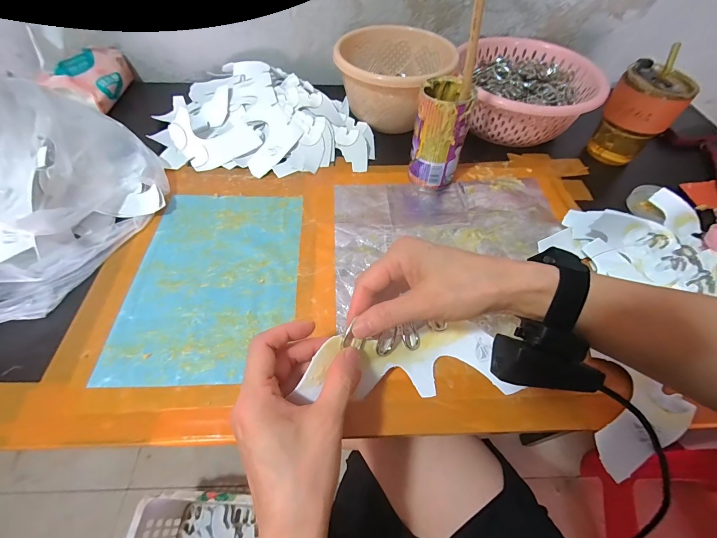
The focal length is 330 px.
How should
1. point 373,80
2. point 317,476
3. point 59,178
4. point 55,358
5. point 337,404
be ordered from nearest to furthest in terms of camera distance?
point 317,476 < point 337,404 < point 55,358 < point 59,178 < point 373,80

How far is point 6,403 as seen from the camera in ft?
0.92

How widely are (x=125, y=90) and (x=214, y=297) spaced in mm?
494

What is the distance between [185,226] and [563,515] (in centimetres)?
106.7

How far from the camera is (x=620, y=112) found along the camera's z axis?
43.5cm

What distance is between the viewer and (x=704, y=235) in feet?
1.29

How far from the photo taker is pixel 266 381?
213 millimetres

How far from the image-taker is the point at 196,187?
444mm

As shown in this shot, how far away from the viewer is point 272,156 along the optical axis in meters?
0.47

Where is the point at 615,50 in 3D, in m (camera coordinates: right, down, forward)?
(0.436, -0.371, 0.563)

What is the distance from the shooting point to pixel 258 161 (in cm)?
46.8

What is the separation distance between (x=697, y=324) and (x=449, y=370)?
17.6cm

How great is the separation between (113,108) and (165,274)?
401 mm

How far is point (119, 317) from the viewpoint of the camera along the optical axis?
0.33m

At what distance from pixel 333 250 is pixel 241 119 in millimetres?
270

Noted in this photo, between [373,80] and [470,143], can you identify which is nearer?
[373,80]

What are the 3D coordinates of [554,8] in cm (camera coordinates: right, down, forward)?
(30.7, -40.6, 51.8)

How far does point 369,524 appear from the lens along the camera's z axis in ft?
1.27

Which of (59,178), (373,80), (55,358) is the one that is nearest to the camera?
(55,358)

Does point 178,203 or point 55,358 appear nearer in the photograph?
point 55,358

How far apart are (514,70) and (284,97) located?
37.2cm

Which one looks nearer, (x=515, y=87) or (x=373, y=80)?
(x=373, y=80)

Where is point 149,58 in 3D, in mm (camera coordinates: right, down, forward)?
(-373, -376, 594)
